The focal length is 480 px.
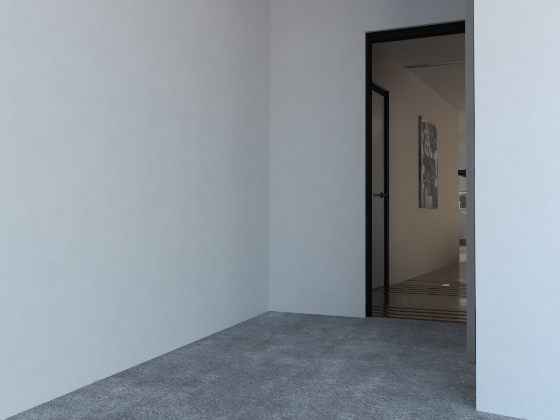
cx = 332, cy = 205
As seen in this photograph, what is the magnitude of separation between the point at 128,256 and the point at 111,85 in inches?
31.7

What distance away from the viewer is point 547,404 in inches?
66.9

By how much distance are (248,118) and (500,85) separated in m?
2.05

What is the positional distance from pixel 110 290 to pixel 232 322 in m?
1.15

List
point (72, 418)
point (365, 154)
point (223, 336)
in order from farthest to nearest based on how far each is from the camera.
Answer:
point (365, 154) > point (223, 336) > point (72, 418)

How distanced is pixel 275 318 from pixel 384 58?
9.93 ft

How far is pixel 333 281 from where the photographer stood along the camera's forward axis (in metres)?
3.57

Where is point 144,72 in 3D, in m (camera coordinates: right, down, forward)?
(-0.95, -0.67, 2.41)

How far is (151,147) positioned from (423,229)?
4.35 m

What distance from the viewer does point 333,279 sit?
3568mm

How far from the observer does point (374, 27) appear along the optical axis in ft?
11.5

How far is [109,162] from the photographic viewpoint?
220cm

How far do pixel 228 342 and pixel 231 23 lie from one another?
6.76 ft

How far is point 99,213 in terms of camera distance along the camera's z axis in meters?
2.14

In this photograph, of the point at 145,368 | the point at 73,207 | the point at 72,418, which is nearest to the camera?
the point at 72,418

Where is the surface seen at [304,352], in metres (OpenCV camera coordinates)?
(-0.15, 0.79, 2.58)

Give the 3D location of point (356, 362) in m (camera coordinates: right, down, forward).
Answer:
(0.12, 0.79, 2.40)

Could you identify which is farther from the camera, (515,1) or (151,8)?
(151,8)

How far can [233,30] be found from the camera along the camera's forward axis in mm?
3243

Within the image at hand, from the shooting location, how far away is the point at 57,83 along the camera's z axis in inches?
76.2

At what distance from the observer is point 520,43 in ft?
5.81

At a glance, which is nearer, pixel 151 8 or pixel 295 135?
pixel 151 8

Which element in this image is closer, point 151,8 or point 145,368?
point 145,368
